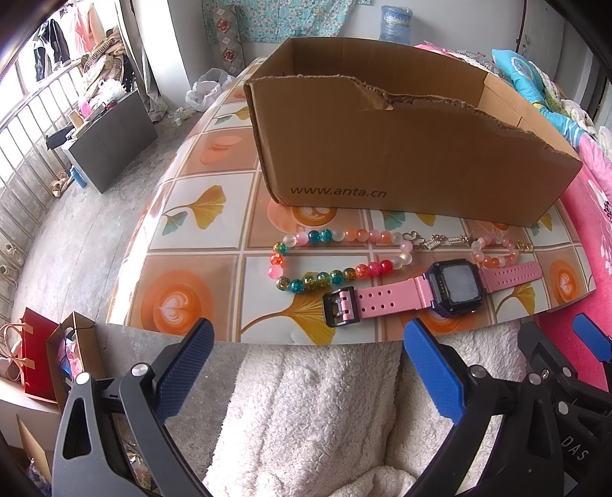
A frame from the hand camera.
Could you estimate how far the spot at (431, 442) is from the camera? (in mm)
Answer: It's about 133 millimetres away.
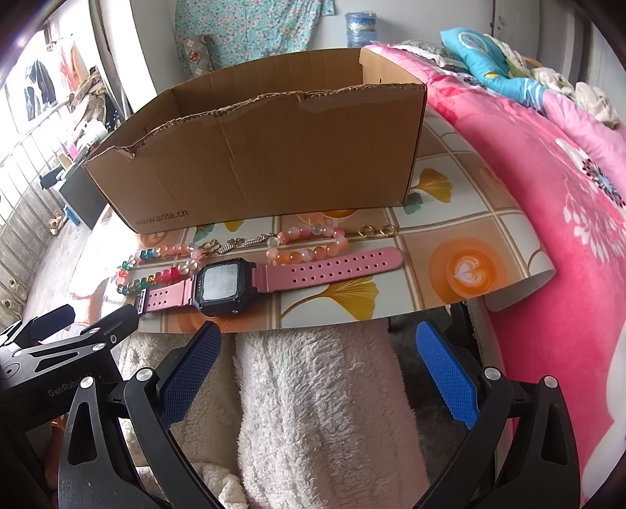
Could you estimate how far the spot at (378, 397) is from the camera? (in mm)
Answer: It's about 137 millimetres away.
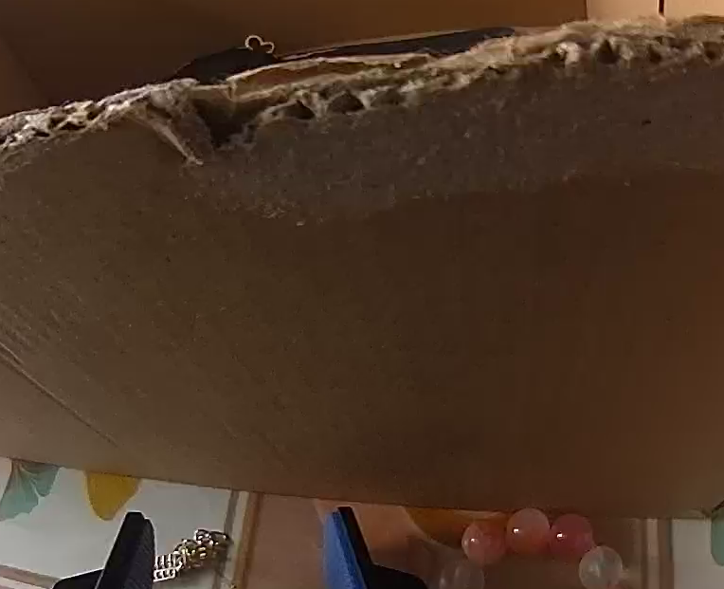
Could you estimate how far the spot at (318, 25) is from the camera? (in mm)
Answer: It's about 242 millimetres away.
